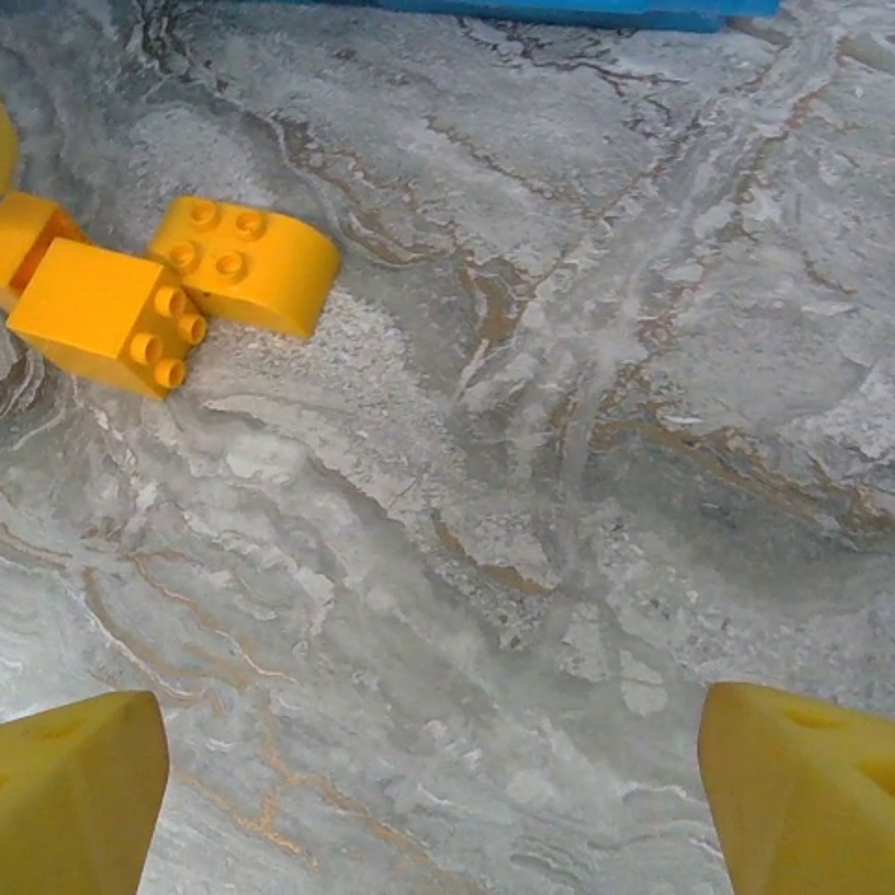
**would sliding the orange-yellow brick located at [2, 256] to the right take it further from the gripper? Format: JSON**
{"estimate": false}

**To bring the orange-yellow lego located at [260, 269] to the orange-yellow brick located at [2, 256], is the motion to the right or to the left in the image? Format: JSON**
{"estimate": "left"}

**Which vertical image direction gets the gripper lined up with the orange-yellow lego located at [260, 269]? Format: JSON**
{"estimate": "up"}

